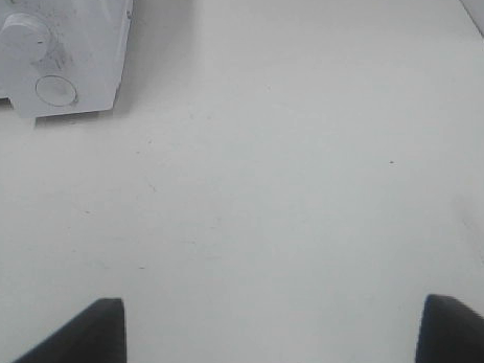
Work out how far left or right the round button seen at 54,90 is from the claw. Use mm. Roughly is fine.
195 mm to the left
how much further forward from the gripper tips to the round button seen at 54,90
Use mm. Roughly is fine.
399 mm
